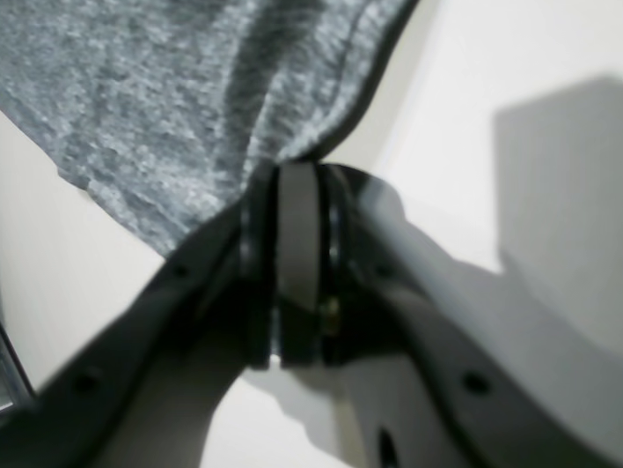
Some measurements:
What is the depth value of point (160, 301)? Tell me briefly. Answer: Its depth is about 77 mm.
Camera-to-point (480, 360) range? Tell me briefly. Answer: I'd estimate 68 mm.
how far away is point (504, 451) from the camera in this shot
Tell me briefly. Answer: It's about 55 mm away.
